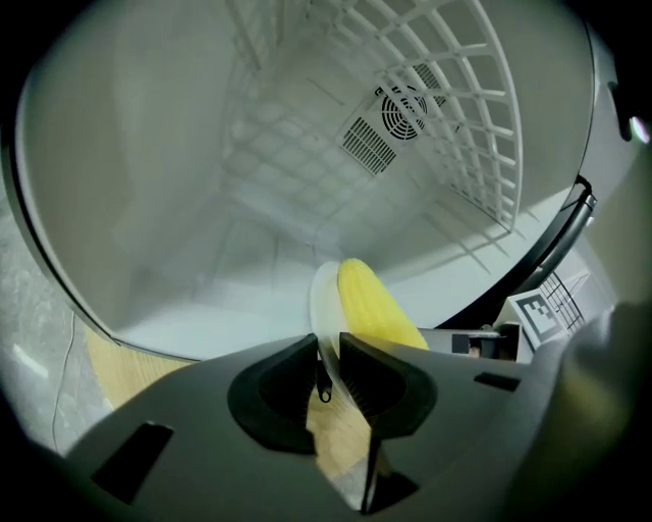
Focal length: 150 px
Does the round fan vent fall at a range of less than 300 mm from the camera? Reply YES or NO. YES
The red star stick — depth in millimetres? not found
